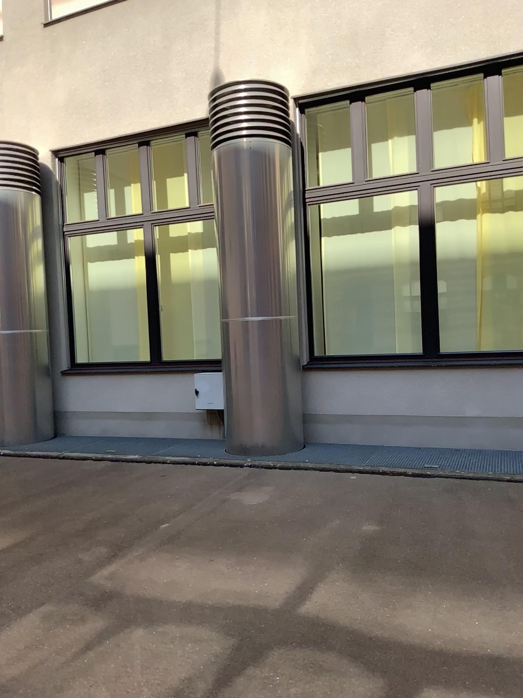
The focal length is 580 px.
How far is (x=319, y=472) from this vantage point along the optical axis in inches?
193

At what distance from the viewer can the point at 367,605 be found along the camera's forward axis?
269 cm

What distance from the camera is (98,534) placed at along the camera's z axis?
3758 millimetres

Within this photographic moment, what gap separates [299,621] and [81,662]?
928 mm

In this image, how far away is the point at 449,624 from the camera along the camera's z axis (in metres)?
2.50

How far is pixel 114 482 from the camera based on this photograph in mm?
4902

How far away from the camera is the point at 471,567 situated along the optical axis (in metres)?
3.02

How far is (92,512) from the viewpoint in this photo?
13.7 feet

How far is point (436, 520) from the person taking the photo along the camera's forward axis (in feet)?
12.0

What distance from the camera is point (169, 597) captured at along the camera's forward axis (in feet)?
9.41

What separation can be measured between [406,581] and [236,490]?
186 centimetres

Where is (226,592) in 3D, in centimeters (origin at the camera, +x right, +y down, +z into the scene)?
(-18, 122, 289)

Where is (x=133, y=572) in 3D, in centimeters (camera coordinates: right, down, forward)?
(-70, 123, 316)

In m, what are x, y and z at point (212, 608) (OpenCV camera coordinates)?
(-0.24, 1.23, 2.74)
